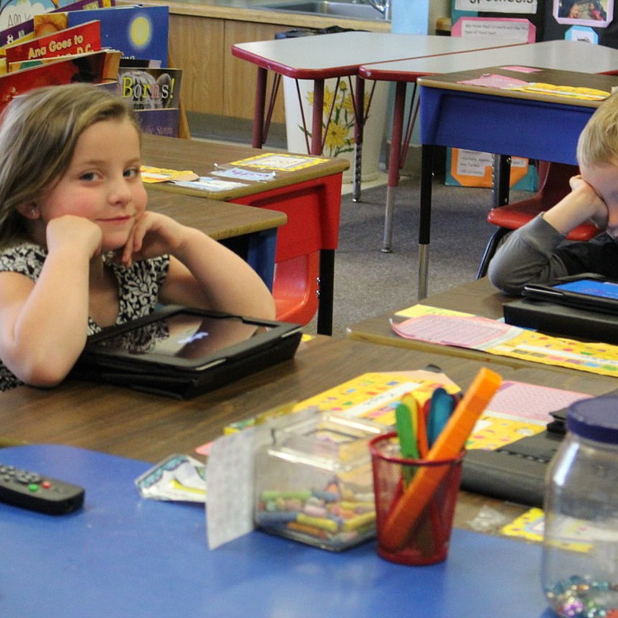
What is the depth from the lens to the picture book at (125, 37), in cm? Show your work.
Opposite edges: (68, 26), (169, 28)
Actual span parallel to the image plane ≈ 34.6 cm
Span in the image = √((169 - 68)² + (28 - 26)²) = 101 px
Focal length ≈ 1210 px
Distance = focal length · actual span / span in the image = 1210 · 34.6 / 101 = 414.5 cm
